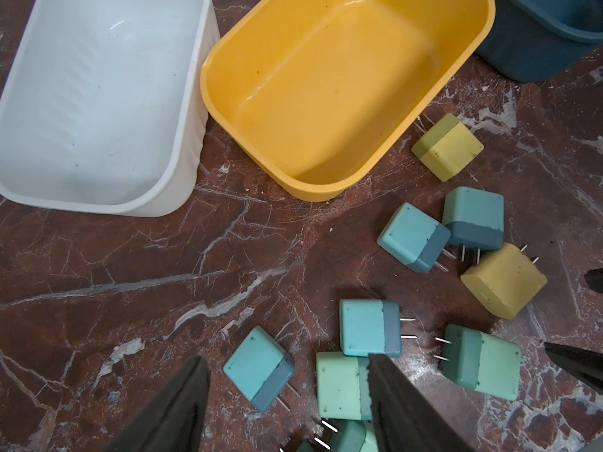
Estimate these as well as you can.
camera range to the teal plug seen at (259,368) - 19.8 cm
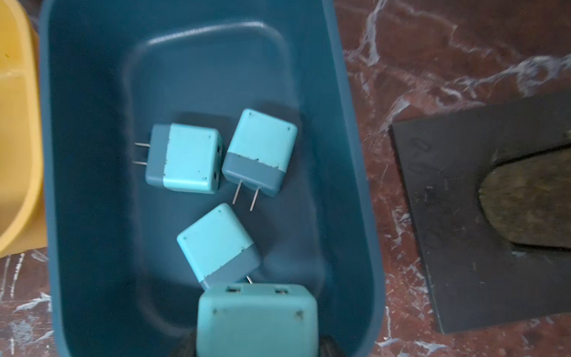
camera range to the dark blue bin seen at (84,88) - 15.5 cm
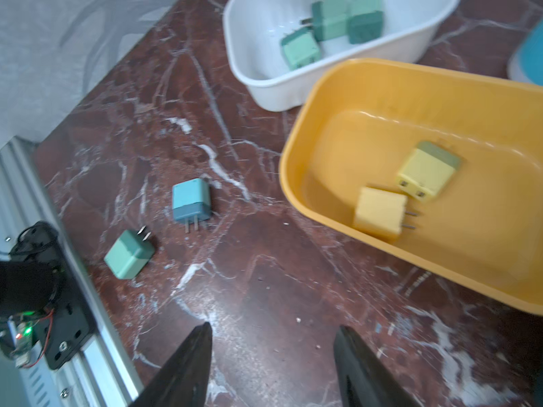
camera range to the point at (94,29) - 43.7 cm
